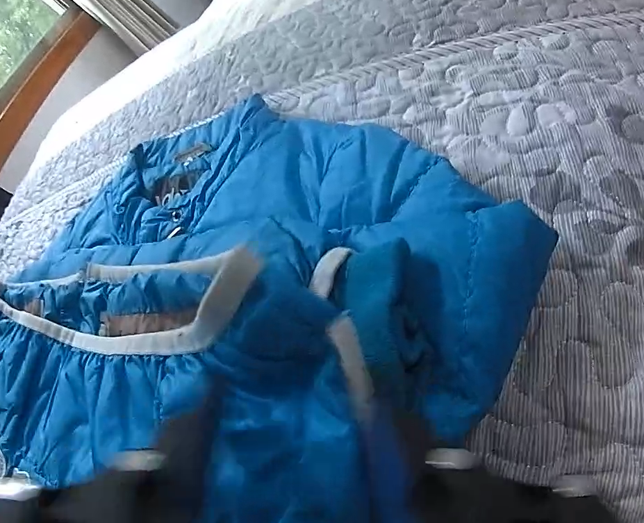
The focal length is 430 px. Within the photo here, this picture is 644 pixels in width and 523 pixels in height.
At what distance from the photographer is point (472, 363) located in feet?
0.426

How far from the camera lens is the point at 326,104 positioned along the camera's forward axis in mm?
290

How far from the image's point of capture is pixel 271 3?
46.2 cm

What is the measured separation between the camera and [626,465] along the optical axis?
0.112 meters

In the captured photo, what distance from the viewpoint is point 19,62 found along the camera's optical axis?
1520mm

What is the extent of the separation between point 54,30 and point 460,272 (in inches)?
93.75

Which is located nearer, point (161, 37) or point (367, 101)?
point (367, 101)

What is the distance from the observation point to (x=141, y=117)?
492 millimetres

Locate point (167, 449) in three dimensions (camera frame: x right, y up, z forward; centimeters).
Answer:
(-3.3, -4.1, 8.2)

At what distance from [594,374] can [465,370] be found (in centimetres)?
5.7

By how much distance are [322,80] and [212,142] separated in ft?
0.332

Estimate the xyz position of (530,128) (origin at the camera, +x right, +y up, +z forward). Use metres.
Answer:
(0.108, 0.068, 0.194)

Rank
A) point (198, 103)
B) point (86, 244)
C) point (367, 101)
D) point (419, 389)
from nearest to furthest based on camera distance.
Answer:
point (419, 389)
point (367, 101)
point (86, 244)
point (198, 103)

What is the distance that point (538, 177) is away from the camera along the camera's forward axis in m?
0.181

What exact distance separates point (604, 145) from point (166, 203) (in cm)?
29.9

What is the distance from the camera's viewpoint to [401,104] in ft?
0.828

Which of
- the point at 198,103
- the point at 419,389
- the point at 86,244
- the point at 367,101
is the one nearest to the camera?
the point at 419,389

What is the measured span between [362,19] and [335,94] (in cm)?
9.8

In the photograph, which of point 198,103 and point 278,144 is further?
point 198,103

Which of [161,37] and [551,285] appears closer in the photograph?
[551,285]

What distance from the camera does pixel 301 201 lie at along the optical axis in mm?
228

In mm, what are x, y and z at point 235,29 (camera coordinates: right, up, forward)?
(-107, 298, 480)

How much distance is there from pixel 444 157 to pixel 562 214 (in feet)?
0.237
